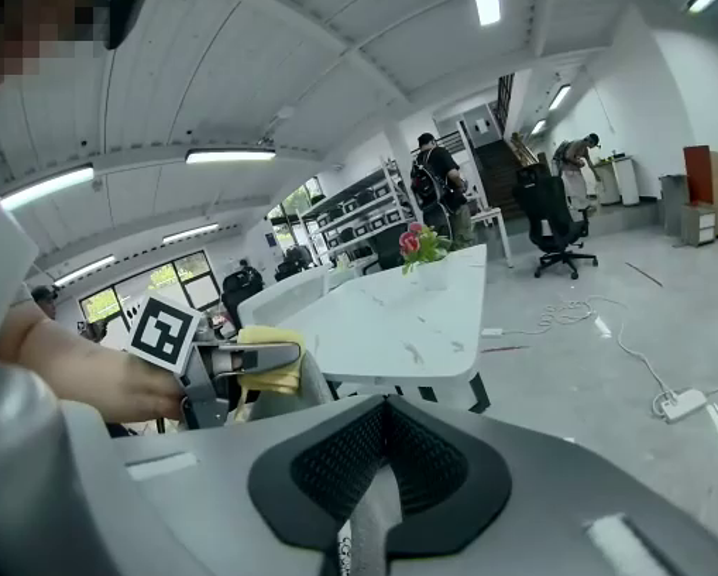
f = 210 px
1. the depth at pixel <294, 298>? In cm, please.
around 82.8cm
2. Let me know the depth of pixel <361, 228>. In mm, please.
around 3563mm
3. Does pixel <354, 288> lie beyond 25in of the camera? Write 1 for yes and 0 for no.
1
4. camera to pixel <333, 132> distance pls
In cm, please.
around 317.5cm
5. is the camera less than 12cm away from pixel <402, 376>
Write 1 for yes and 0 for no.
0
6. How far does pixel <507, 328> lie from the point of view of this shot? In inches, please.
around 50.6in
